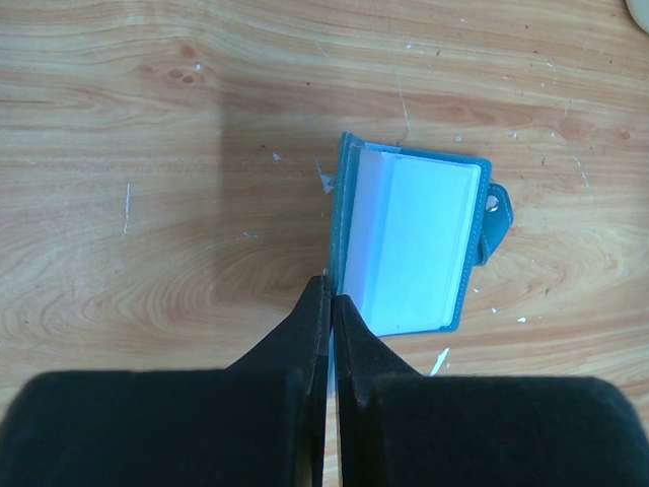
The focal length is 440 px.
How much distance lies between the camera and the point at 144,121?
0.624 ft

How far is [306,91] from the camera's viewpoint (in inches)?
8.28

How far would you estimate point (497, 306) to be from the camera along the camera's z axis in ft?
0.904

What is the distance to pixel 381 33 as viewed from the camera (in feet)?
0.711

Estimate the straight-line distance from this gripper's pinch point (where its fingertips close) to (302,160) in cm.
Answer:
9.2

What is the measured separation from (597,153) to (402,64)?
0.503ft

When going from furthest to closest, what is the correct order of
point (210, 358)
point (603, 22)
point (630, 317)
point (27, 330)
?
1. point (630, 317)
2. point (603, 22)
3. point (210, 358)
4. point (27, 330)

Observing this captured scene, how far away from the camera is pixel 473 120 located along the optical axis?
243 millimetres

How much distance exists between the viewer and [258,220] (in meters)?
0.214

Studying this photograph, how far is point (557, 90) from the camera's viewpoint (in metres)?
0.259

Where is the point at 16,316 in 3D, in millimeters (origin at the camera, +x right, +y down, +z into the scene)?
(-131, 31, 188)

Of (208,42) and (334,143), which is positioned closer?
(208,42)

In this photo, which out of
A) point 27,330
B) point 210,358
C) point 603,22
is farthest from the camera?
point 603,22

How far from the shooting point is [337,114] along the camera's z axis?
0.217 m

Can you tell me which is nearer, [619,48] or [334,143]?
[334,143]

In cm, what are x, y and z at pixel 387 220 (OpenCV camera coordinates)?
(3.0, -1.1, 20.9)

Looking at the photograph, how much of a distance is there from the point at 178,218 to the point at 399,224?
0.339ft

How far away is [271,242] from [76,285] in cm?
8.8

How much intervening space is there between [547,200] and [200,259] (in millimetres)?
212

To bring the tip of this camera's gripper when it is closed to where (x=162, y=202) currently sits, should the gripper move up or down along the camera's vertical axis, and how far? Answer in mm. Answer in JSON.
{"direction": "up", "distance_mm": 38}

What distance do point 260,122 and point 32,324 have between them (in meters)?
0.134

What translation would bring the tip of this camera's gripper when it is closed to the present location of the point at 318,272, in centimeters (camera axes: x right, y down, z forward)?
(-0.7, -0.5, 8.1)

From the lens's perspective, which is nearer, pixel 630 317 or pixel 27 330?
pixel 27 330

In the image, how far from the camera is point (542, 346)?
29.6cm

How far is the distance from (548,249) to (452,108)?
11.6 centimetres

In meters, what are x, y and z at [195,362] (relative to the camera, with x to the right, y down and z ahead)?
(-0.064, 0.059, 0.218)

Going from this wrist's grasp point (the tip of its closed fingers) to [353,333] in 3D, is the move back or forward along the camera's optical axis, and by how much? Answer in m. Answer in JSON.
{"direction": "back", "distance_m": 0.045}
